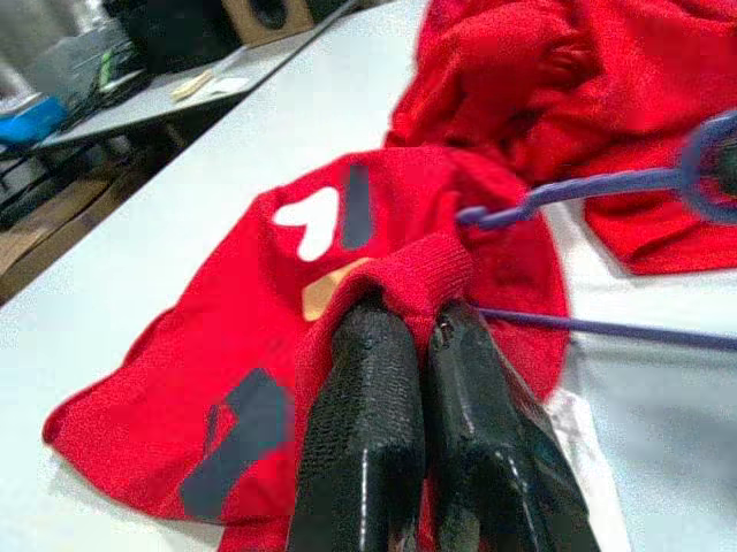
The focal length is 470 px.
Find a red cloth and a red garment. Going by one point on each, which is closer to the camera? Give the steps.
Red cloth: at (567, 89), depth ≈ 31.7 cm
Red garment: at (182, 436), depth ≈ 25.9 cm
Compare the depths: 25.9 < 31.7
Closer: red garment
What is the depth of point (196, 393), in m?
0.28
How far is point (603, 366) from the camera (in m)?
0.21
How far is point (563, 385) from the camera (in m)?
0.21
